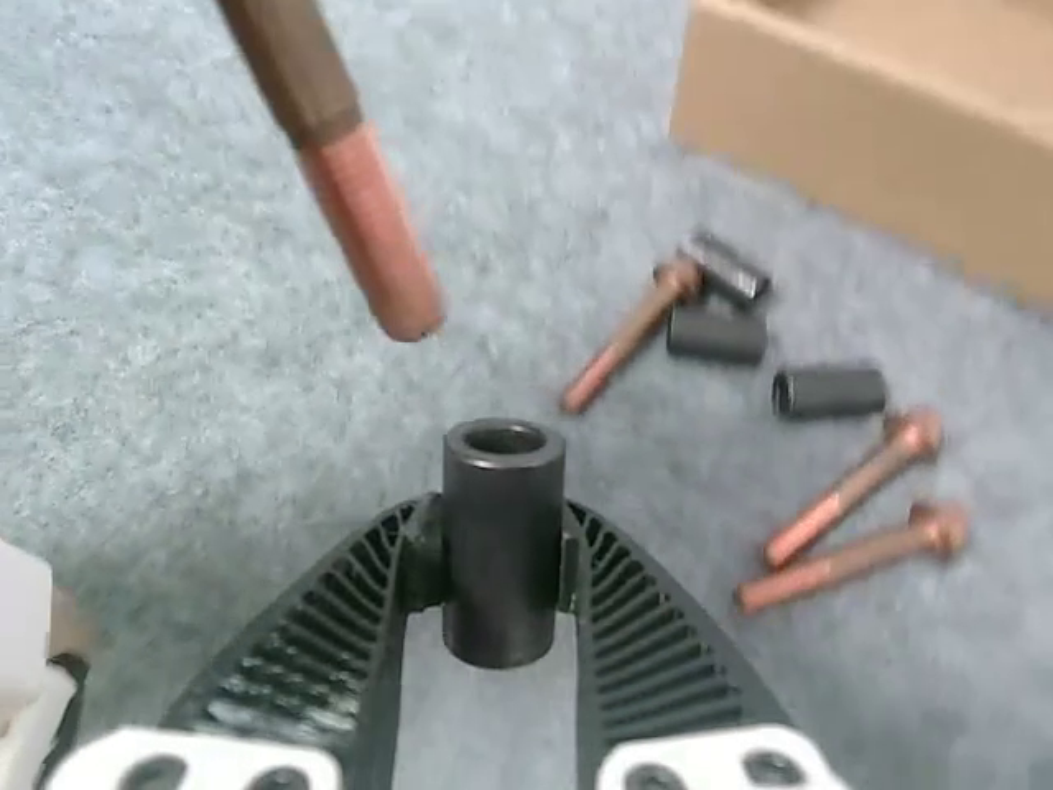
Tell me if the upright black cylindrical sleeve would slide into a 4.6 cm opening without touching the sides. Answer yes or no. Yes
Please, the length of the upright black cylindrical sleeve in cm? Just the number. 4.2
